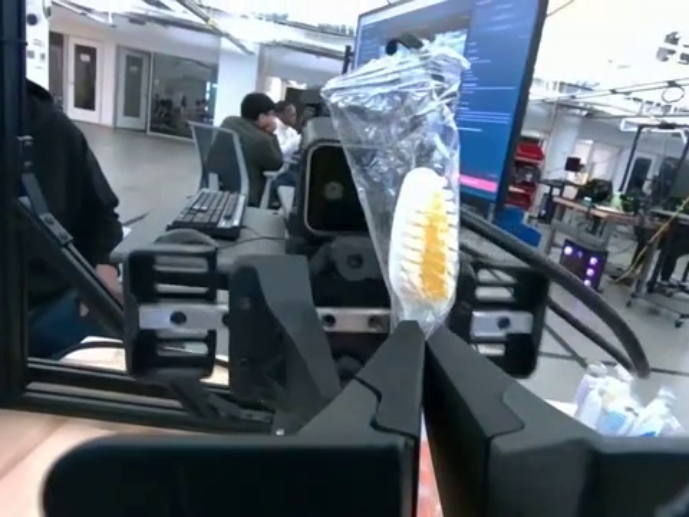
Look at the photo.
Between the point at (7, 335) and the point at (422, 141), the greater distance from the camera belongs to the point at (7, 335).
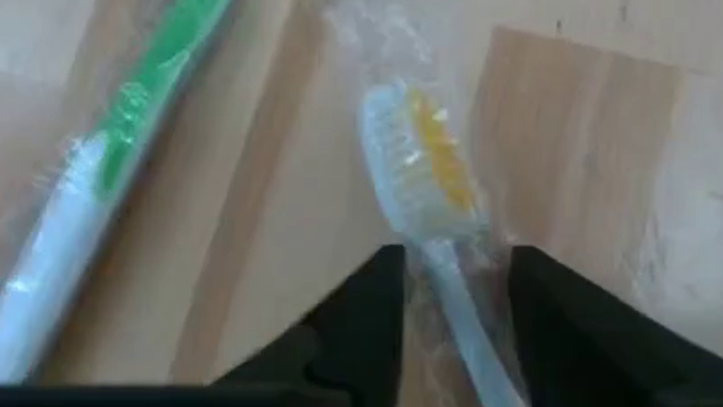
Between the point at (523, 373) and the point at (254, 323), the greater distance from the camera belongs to the point at (254, 323).
